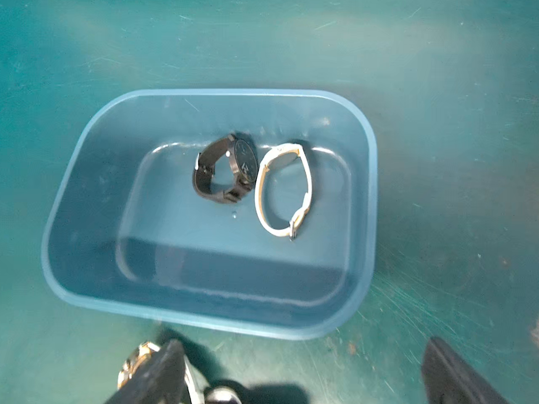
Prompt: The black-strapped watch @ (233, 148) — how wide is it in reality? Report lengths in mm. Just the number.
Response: 60

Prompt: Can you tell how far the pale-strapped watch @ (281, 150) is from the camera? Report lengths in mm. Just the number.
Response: 249

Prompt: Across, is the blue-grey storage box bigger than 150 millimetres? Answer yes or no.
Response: yes

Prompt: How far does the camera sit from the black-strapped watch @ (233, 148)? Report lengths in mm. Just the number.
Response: 244

